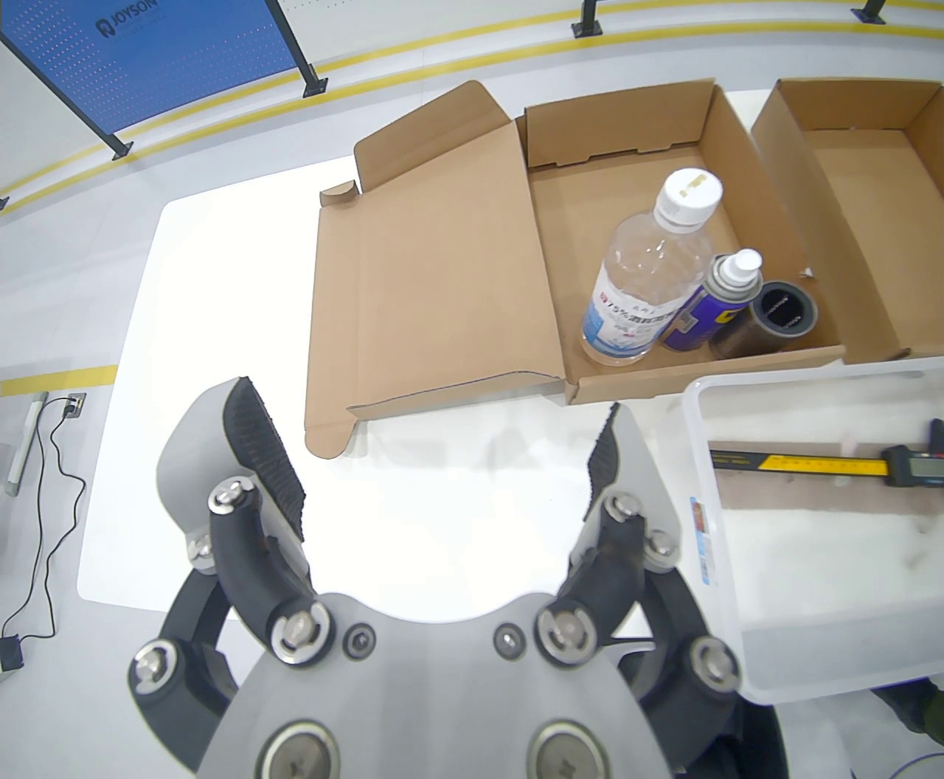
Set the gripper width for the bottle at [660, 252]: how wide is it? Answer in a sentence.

Side to side, the width of the bottle at [660, 252] is about 6.3 cm.

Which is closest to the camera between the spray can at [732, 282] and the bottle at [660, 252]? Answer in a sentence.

Between the spray can at [732, 282] and the bottle at [660, 252], the lens is nearest to the bottle.

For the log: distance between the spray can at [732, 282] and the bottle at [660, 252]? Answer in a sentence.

From the spray can at [732, 282] to the bottle at [660, 252] it is 8.2 cm.

